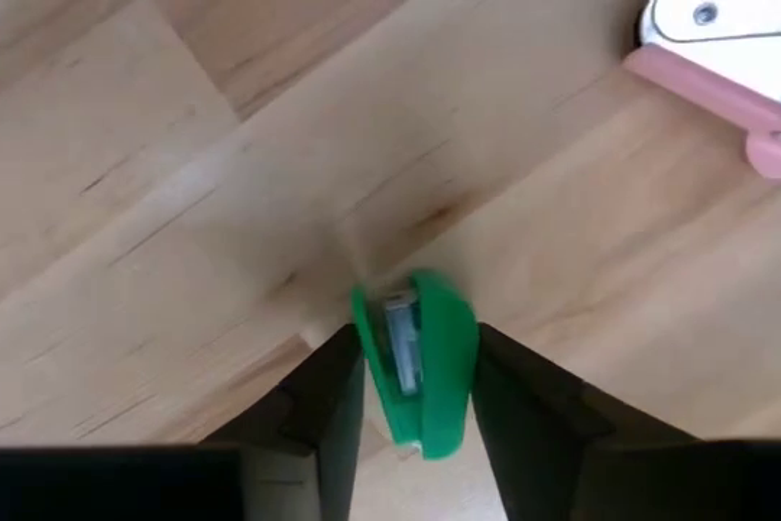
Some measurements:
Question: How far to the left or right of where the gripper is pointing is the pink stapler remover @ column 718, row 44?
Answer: right by 0.055 metres

